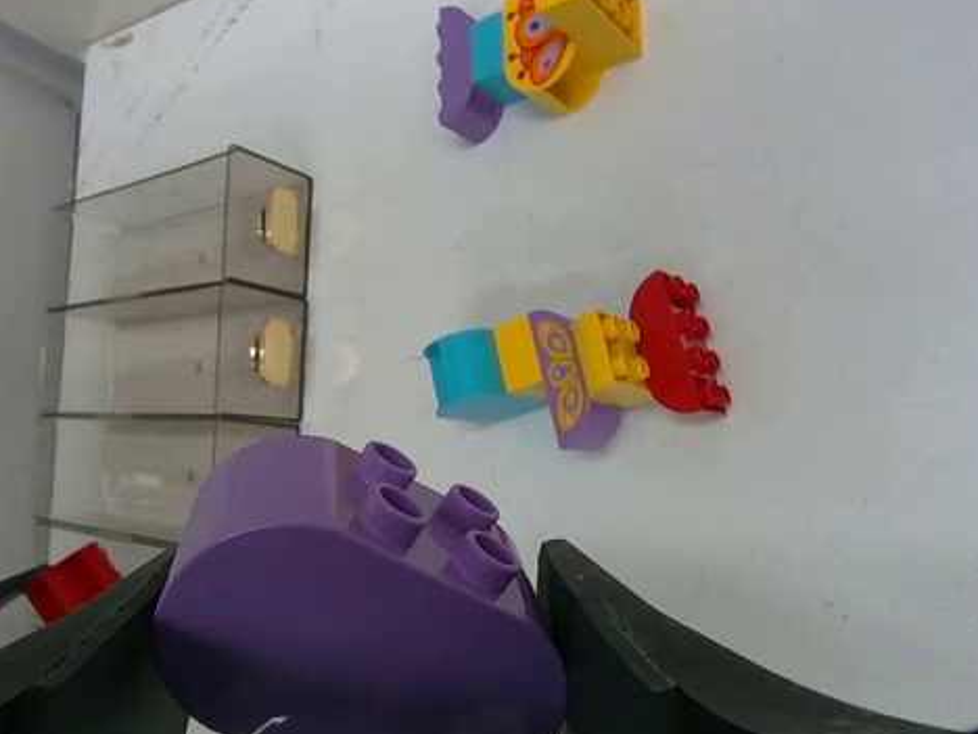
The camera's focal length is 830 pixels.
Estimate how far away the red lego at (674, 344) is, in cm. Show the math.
Physical size ≈ 6.2 cm
Endpoints: (653, 272), (695, 413)
Size in the image = sqrt((695 - 653)^2 + (413 - 272)^2) = 147 px
Depth = focal length * physical size / size in the image = 830 * 6.2 / 147 = 35.0 cm
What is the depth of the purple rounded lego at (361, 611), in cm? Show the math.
Physical size ≈ 5.9 cm
Endpoints: (182, 543), (565, 689)
Size in the image = sqrt((565 - 182)^2 + (689 - 543)^2) = 410 px
Depth = focal length * physical size / size in the image = 830 * 5.9 / 410 = 11.9 cm
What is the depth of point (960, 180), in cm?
30.5
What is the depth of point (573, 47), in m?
0.375
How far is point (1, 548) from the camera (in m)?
0.783
